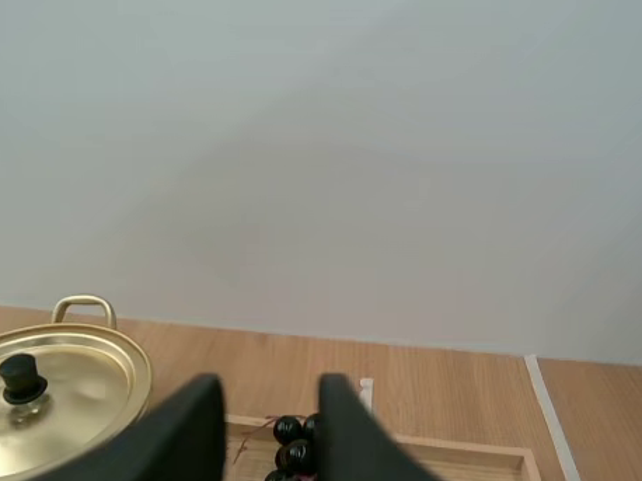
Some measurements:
Q1. farther from camera: pixel column 156, row 250 or pixel column 407, row 425?
A1. Pixel column 156, row 250

Q2. farther from camera: pixel column 376, row 6 or pixel column 257, row 171?
A2. Pixel column 257, row 171

Q3. depth from camera for pixel column 599, row 258
A3. 48.7 cm

Q4. Along the viewing direction, how far away is pixel column 184, row 264?
A4. 54.9 cm

Q5. How far would I have to move to get from pixel column 257, row 171 to pixel column 156, row 250 in a straight line?
A5. 13.9 cm

Q6. Depth to pixel column 254, row 400, please.
A6. 48.2 cm

